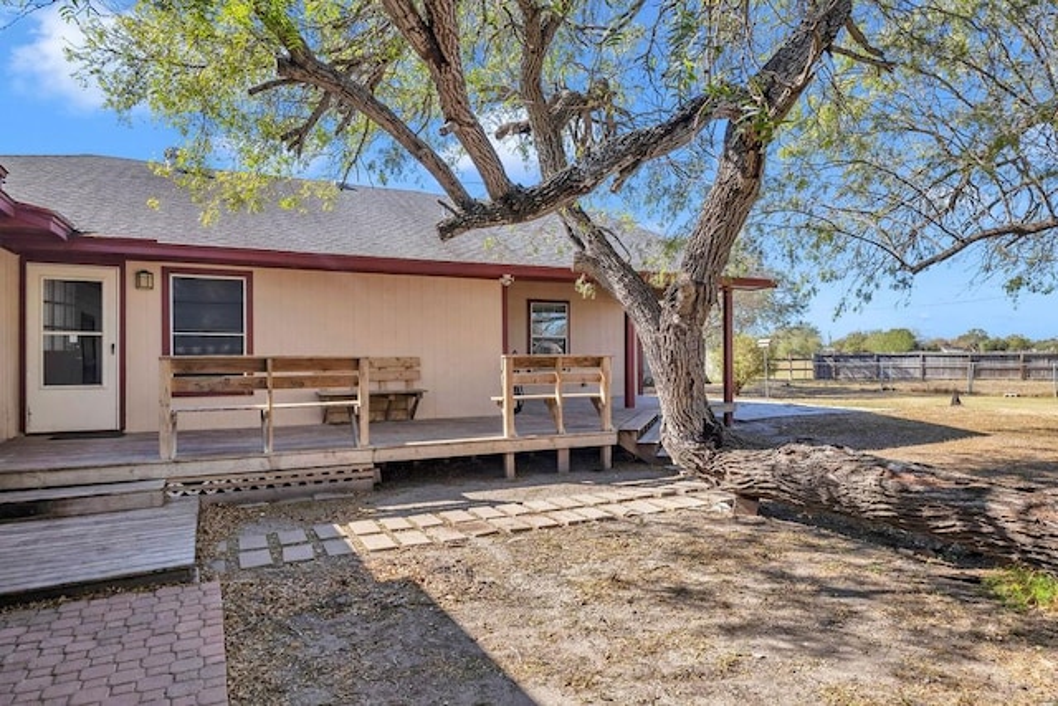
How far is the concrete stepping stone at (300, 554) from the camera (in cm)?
443.8
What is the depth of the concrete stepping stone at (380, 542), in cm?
466.8
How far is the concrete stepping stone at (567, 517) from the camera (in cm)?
542.6
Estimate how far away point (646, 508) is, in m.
5.797
